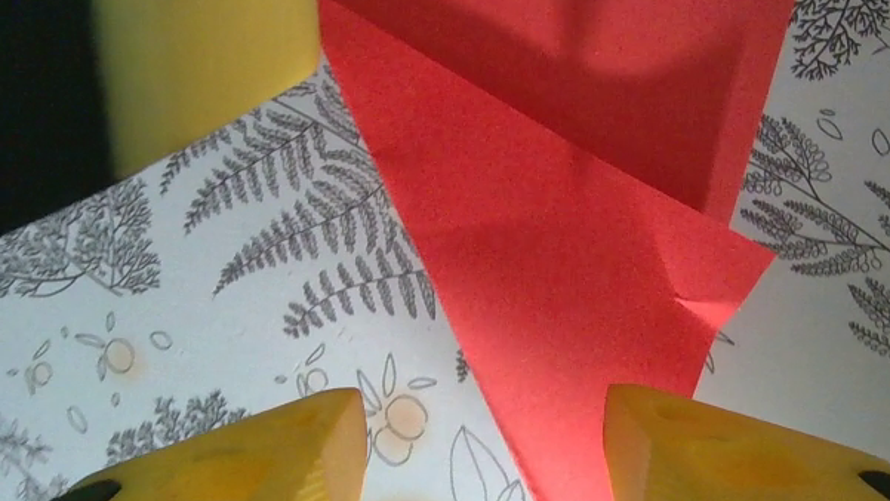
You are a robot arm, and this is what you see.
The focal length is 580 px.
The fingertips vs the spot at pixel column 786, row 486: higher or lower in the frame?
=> Higher
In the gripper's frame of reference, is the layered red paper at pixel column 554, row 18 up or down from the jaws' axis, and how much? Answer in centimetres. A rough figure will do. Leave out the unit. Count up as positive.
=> 5
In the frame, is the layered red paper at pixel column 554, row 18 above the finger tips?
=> Yes
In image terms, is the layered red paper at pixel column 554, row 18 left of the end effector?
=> No
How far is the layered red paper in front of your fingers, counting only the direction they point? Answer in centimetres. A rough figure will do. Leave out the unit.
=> 6
